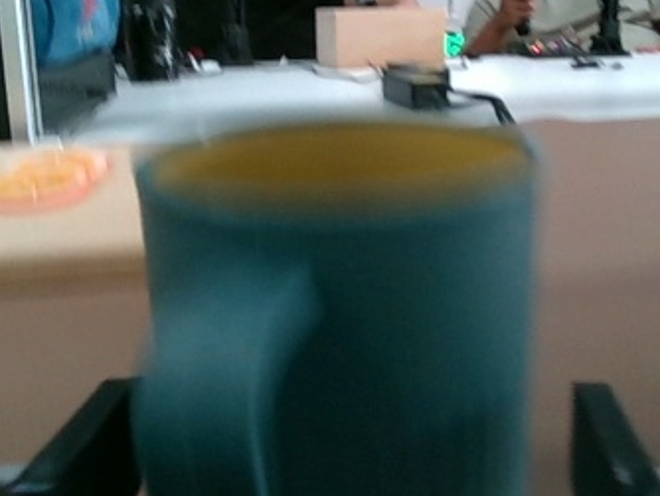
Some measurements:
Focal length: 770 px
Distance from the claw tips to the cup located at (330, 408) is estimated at 4.9 cm.
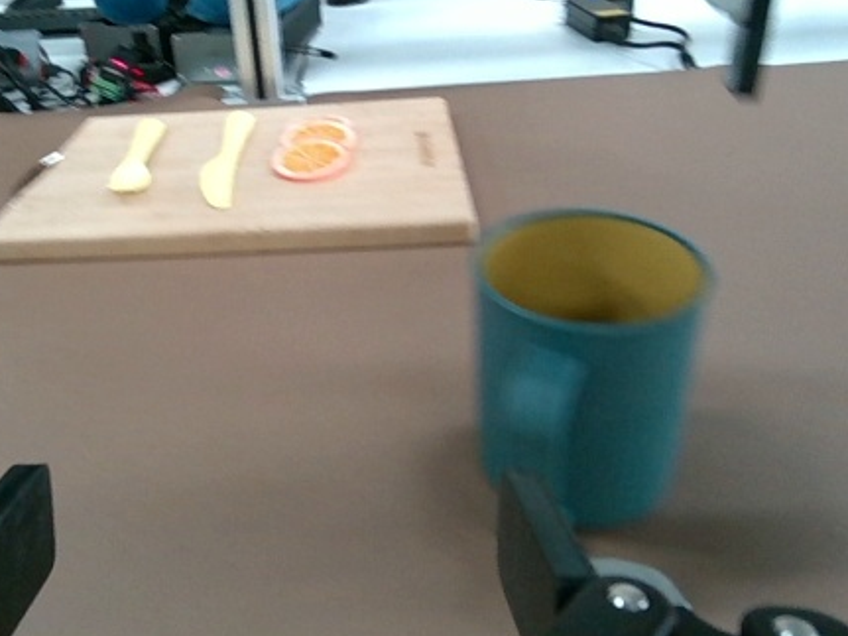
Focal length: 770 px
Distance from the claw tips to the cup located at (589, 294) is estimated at 18.9 cm.
